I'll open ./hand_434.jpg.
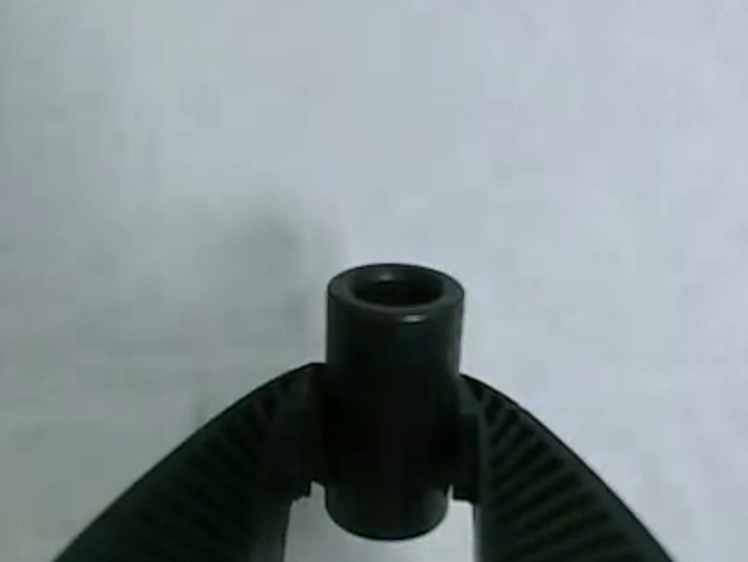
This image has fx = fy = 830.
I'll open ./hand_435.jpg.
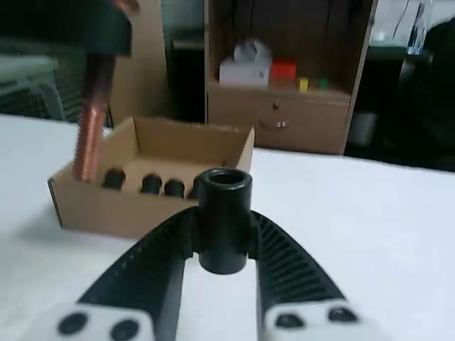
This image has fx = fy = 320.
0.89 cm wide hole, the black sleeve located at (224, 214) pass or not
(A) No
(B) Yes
A
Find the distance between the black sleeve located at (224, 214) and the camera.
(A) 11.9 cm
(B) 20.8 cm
A
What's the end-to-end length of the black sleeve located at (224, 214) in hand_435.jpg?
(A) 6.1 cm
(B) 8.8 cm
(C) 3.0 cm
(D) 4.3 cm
D
